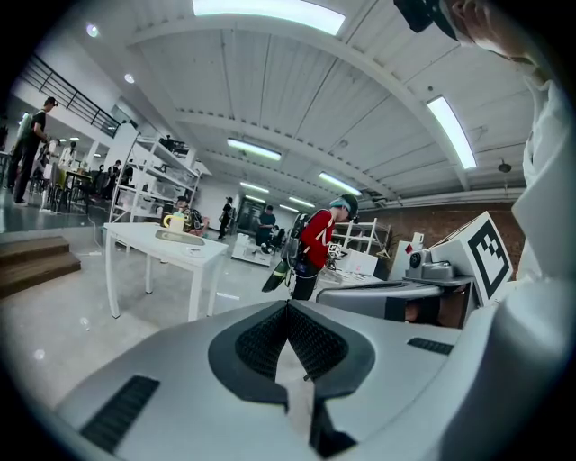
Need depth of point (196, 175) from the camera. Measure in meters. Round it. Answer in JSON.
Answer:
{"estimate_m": 3.2}
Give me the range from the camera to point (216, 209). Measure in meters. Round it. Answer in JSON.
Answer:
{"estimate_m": 5.2}
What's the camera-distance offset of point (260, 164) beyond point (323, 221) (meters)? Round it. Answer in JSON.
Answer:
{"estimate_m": 3.0}
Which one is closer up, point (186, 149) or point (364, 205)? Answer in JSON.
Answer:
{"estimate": "point (364, 205)"}
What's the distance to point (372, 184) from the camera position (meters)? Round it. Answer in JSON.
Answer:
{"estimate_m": 2.9}
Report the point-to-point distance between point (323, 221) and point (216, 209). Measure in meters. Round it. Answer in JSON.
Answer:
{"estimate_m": 5.2}
